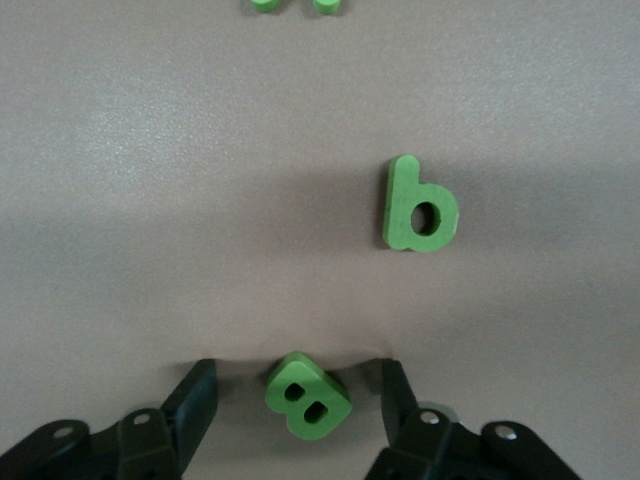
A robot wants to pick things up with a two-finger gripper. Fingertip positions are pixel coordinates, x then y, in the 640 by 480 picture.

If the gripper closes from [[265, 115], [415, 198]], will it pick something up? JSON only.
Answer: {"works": false, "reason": "finger_hits_object"}

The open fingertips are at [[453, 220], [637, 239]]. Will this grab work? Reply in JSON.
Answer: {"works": false, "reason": "finger_hits_object"}

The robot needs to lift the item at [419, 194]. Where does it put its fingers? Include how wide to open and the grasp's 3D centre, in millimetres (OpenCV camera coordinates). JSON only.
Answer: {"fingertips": [[353, 198], [485, 210]], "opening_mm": 48, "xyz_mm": [35, -14, 138]}

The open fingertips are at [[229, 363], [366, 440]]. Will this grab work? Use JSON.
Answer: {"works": true}

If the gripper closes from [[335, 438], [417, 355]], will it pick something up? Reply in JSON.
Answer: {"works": false, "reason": "slips"}

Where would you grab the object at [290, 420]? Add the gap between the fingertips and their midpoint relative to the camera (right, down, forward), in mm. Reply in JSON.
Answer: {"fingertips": [[264, 433], [347, 353]], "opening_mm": 48, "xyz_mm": [-7, 59, 152]}

